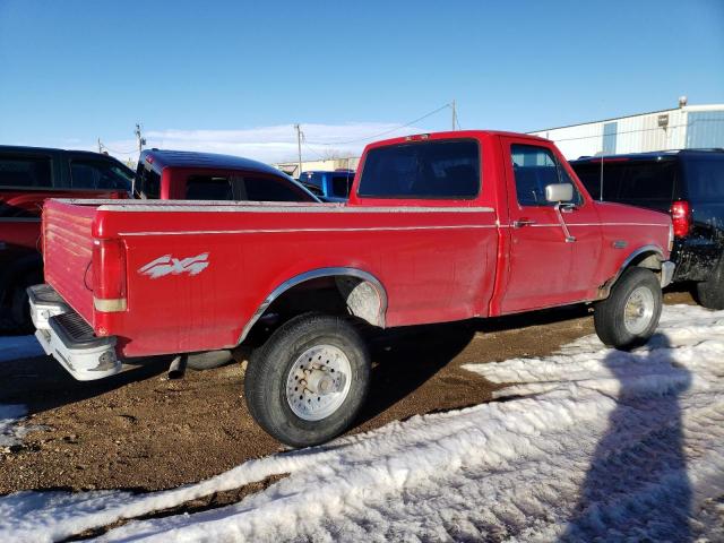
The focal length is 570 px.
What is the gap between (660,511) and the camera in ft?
9.32

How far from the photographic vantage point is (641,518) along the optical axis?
2777 mm

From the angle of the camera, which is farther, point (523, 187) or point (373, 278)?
point (523, 187)

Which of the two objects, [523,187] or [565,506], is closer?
[565,506]

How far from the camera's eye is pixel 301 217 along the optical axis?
321 cm

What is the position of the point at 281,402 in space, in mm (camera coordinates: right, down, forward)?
(-474, 766, 3320)

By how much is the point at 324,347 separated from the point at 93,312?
1.31 metres

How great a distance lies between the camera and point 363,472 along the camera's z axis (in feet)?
10.1

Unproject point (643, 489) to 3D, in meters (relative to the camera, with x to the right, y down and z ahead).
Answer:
(1.50, 1.16, 3.03)

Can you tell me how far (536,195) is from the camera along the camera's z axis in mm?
4648

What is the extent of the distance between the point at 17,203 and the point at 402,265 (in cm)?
470

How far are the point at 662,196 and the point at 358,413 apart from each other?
16.9ft

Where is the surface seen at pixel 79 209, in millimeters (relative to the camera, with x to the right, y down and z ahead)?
(-1571, -343, 3152)

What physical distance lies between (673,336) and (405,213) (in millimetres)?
3893

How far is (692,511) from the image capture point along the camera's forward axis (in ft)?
9.35

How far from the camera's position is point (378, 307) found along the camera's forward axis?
3.66 meters

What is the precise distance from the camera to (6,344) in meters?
5.48

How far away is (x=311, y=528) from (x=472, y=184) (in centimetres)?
281

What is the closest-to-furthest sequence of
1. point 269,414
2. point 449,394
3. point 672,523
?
point 672,523 < point 269,414 < point 449,394

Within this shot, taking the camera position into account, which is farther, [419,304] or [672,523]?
[419,304]

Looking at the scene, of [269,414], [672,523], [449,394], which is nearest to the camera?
[672,523]

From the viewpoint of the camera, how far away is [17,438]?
3578mm

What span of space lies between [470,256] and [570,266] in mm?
1277
